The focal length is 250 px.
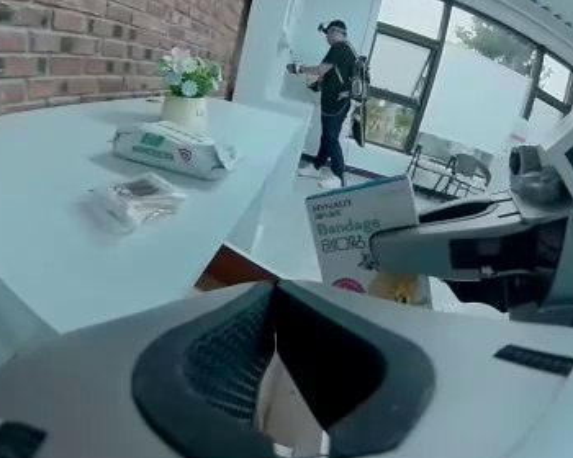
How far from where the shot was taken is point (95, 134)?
0.369m

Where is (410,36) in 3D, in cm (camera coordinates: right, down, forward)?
(164.0, -231.4, 233.7)

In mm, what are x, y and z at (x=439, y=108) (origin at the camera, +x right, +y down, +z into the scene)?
(2098, -1498, 2775)

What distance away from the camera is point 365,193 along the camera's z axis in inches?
7.25

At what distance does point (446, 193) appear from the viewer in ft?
9.474

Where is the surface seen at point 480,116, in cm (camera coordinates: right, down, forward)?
(278.1, -140.6, 276.7)

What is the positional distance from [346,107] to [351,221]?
239.8 cm

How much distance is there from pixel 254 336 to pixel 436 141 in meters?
3.752

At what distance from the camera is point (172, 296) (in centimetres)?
17.8

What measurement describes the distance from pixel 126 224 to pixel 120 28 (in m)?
0.774

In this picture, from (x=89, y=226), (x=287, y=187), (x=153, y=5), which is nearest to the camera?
(x=89, y=226)

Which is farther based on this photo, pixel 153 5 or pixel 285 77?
pixel 285 77

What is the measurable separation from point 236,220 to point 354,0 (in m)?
3.242

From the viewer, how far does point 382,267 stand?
0.185 metres

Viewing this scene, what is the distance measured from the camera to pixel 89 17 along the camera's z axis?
38.4 cm

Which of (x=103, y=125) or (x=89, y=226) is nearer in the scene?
(x=89, y=226)

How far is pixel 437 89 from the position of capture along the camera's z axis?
264.7 cm

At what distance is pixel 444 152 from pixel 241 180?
364.0cm

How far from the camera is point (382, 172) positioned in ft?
9.683

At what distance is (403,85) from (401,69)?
0.707 ft

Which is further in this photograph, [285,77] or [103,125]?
[285,77]

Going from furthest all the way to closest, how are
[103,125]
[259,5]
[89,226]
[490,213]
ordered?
1. [259,5]
2. [103,125]
3. [89,226]
4. [490,213]

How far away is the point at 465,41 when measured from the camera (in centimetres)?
227.6
